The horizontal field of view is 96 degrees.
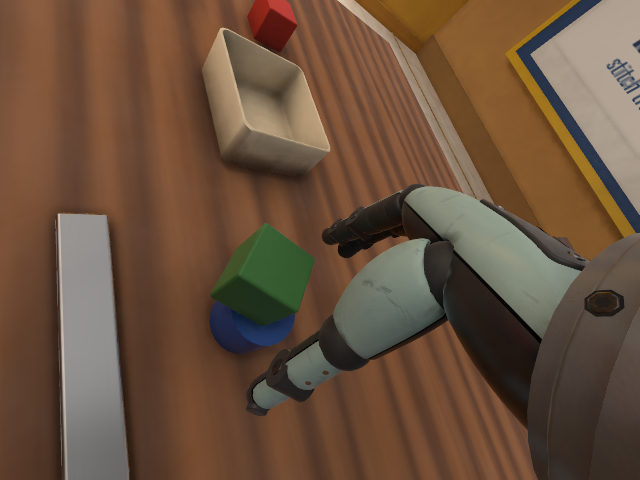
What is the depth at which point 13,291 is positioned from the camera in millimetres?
146

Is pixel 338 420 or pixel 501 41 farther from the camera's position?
pixel 501 41

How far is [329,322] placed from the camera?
95mm

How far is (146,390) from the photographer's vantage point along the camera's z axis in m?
0.16

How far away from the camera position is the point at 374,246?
36.7 centimetres

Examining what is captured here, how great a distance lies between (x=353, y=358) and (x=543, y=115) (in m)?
4.99

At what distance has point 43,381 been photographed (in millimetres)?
139

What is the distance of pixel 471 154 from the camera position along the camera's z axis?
439.2 cm

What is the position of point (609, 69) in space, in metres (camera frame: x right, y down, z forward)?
(3.217, -1.895, 3.224)

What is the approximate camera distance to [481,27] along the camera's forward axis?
4310 mm

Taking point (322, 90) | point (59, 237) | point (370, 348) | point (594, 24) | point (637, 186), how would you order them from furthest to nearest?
1. point (594, 24)
2. point (637, 186)
3. point (322, 90)
4. point (59, 237)
5. point (370, 348)

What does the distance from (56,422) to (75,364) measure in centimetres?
2.6

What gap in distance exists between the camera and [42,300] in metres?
0.15

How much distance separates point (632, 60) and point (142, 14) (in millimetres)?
4811

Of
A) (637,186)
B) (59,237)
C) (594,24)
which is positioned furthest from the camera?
(594,24)

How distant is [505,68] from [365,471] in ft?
17.46

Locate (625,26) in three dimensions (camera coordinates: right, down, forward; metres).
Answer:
(3.299, -2.306, 3.133)

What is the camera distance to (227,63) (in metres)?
0.25

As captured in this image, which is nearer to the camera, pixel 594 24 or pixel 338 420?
pixel 338 420

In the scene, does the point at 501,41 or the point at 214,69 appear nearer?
the point at 214,69

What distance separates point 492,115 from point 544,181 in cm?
120.7

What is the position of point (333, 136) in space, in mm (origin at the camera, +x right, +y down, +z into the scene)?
(19, -149, 416)

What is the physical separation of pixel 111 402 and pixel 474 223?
181mm
